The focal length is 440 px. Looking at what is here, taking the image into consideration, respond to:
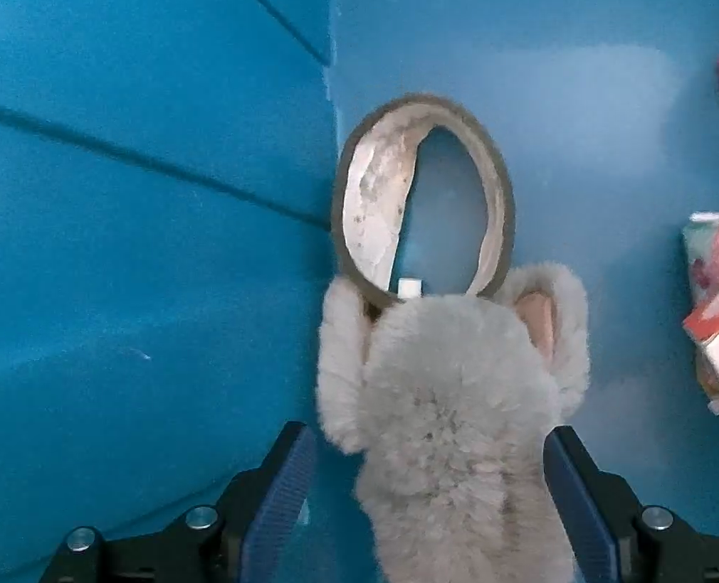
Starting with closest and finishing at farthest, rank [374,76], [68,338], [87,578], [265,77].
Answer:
[87,578] → [68,338] → [265,77] → [374,76]

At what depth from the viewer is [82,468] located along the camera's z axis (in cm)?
8.8

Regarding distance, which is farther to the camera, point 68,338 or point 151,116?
point 151,116

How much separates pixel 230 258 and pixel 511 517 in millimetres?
131

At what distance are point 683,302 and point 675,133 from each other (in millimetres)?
85

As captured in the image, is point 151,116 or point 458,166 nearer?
point 151,116

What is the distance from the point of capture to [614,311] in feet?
0.58

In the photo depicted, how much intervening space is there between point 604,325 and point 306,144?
0.16 m

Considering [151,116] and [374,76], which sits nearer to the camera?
[151,116]

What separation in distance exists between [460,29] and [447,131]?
6.2 centimetres

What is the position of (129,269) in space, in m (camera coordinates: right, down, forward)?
(-0.065, -0.007, 0.111)

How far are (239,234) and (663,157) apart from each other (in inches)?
7.64

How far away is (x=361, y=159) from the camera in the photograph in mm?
185

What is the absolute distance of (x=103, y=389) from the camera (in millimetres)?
99

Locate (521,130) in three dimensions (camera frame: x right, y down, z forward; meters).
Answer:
(0.076, -0.079, 0.191)

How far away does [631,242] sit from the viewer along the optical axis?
175 mm

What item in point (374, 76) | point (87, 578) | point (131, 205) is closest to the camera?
point (87, 578)

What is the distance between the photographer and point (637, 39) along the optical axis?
0.552 ft

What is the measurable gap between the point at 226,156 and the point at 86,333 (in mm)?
83

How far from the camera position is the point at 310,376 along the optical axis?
18.8 cm

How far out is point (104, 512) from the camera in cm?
8.9

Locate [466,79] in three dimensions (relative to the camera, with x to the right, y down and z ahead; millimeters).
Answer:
(51, -109, 199)

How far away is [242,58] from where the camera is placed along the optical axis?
0.16 meters
